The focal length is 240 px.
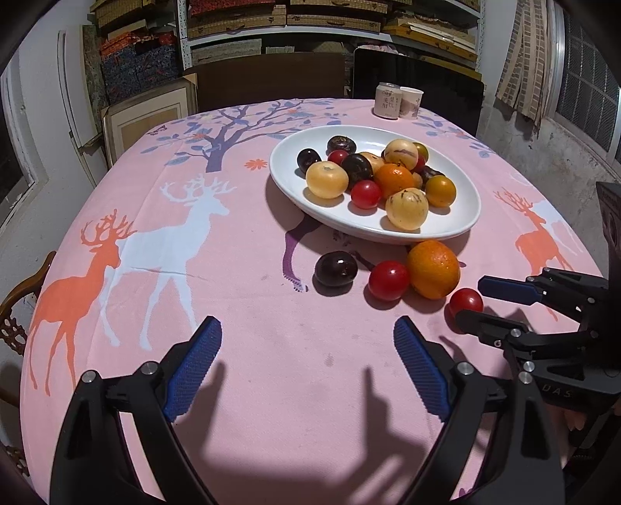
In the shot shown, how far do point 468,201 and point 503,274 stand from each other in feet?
0.316

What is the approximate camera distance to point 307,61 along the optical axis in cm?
98.2

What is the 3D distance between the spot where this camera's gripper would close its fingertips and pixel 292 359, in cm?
3.9

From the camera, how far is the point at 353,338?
0.159 meters

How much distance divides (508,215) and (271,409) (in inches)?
15.24

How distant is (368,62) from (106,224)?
1.382 metres

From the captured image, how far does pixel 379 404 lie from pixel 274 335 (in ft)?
0.282

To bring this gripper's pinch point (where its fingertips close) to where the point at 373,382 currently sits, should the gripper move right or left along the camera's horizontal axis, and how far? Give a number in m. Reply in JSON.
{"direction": "right", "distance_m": 0.044}

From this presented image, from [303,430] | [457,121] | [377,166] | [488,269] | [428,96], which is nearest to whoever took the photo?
[303,430]

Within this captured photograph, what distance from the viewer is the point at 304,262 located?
0.203m

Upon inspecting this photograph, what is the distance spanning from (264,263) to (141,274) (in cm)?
12.0

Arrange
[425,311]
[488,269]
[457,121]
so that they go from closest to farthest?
1. [425,311]
2. [488,269]
3. [457,121]

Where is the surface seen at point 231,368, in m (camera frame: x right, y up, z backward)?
(-0.050, -0.074, -0.140)

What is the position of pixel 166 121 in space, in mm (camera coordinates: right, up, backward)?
(-784, 748, -1002)

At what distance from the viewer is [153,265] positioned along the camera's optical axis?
190 mm

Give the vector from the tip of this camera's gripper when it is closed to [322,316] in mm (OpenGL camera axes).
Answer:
(11, -9, -40)

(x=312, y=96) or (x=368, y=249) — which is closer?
(x=368, y=249)

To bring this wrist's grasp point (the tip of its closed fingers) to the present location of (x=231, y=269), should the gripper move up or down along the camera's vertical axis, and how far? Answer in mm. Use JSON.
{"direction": "up", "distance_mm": 23}

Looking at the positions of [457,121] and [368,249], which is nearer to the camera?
[368,249]

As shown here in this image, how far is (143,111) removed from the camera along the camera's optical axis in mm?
923

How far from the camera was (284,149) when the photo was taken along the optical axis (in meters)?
0.279

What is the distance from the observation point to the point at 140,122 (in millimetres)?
951

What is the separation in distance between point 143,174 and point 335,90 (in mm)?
1228

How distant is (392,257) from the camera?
208 mm

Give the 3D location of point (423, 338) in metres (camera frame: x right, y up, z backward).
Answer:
(0.049, -0.035, -0.089)

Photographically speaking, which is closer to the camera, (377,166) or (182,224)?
(182,224)

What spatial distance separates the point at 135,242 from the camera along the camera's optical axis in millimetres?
207
